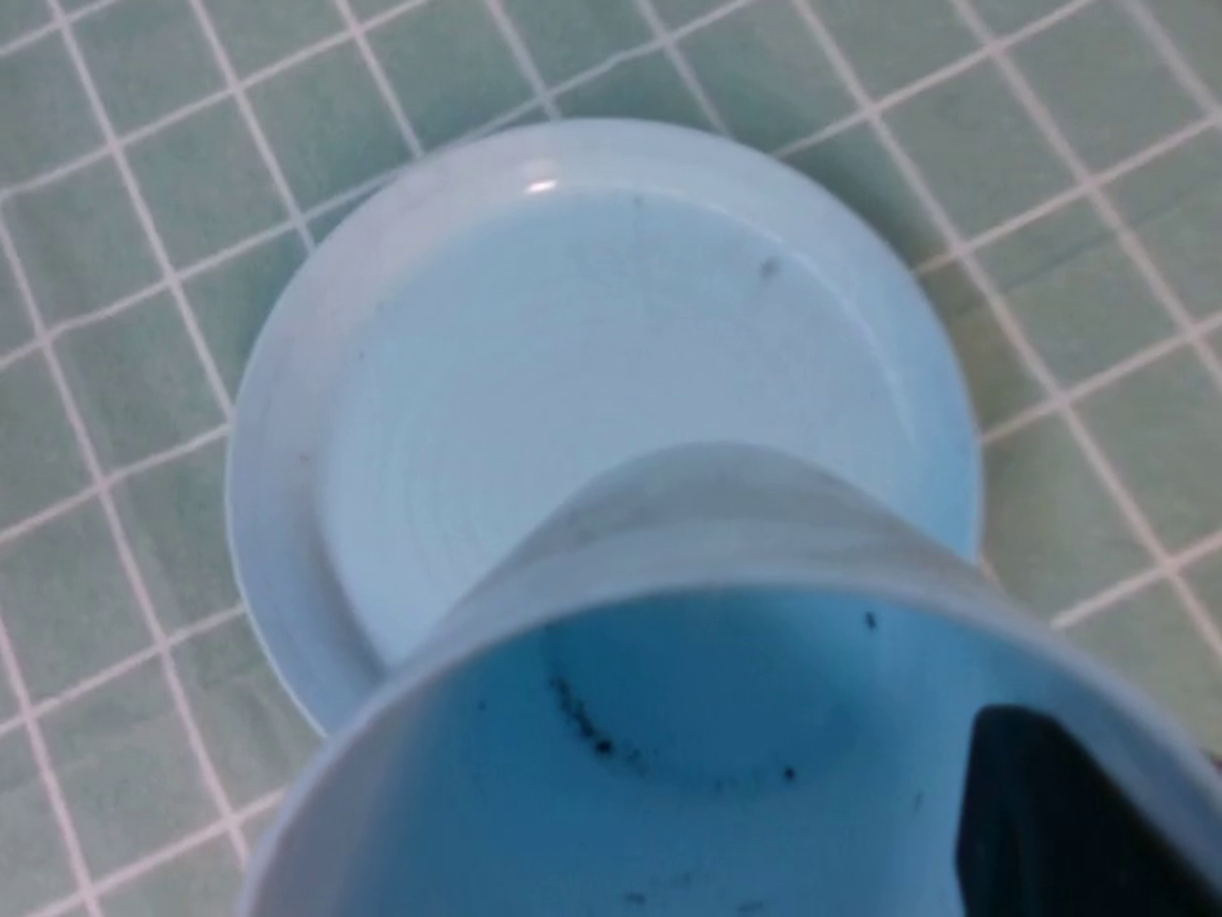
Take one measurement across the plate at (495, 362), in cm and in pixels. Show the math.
True span ≈ 20.3 cm
Opposite edges: (227, 484), (924, 297)
Span in pixels = √((924 - 227)² + (484 - 297)²) = 722 px
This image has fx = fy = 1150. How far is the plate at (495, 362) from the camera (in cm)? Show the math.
Distance = focal length · true span / span in pixels = 1150 · 20.3 / 722 = 32.3 cm
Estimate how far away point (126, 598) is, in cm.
33.2
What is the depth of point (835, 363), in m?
0.327
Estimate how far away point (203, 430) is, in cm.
34.3
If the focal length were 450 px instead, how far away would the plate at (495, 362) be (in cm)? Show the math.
Distance = focal length · true span / span in pixels = 450 · 20.3 / 722 = 12.7 cm
